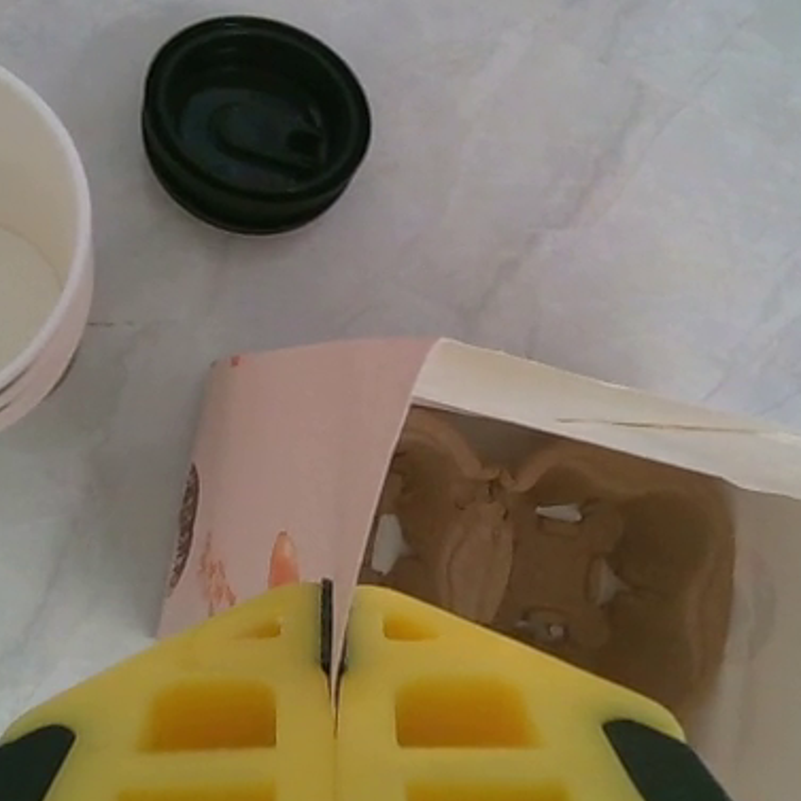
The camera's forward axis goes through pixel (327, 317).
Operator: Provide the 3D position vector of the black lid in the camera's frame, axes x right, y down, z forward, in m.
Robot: (-0.031, -0.084, 0.342)
